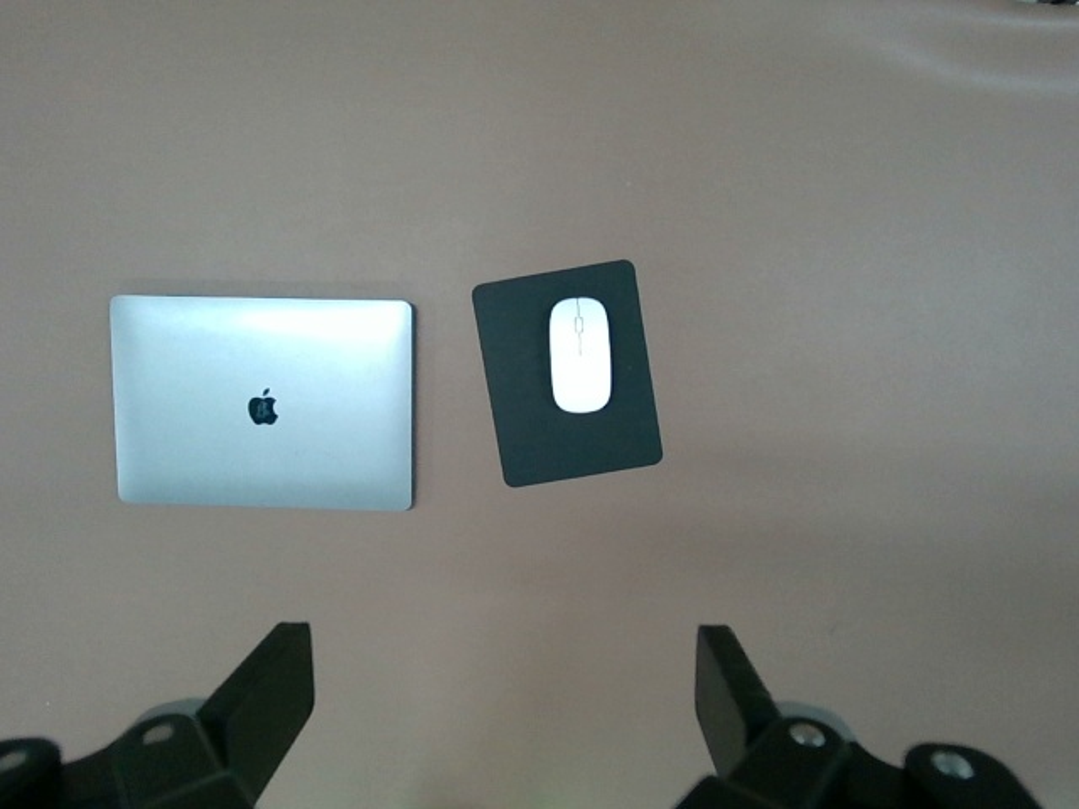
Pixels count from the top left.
**Which direction, right or left, would a camera pan that heads away from the silver laptop?**
right

**Would a gripper moving from the silver laptop to the white mouse need to go rightward in the frame?**
yes

**If someone assumed the silver laptop was exactly as large as the white mouse, would they underestimate or overestimate the size of the silver laptop?**
underestimate

